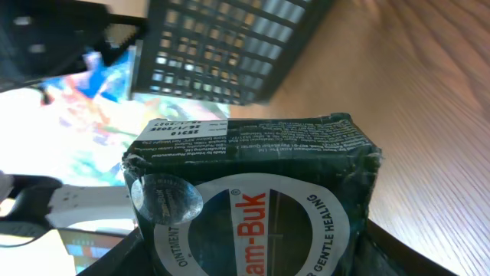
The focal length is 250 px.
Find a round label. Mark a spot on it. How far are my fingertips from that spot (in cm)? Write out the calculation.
Where the fingertips would meet: at (242, 228), depth ≈ 9.5 cm
Round label: at (269, 225), depth ≈ 6.8 cm
Forward = object depth - fingertip depth = 6.8 - 9.5 = -2.7 cm
Right of the fingertips ≈ 0.8 cm
Down from the fingertips ≈ -1.1 cm
Straight-line distance = √(forward² + right² + down²) = √((-2.7)² + 0.8² + (-1.1)²) = 3.0 cm
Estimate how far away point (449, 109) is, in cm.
21.5
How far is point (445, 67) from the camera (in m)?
0.225
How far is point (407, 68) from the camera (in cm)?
25.9
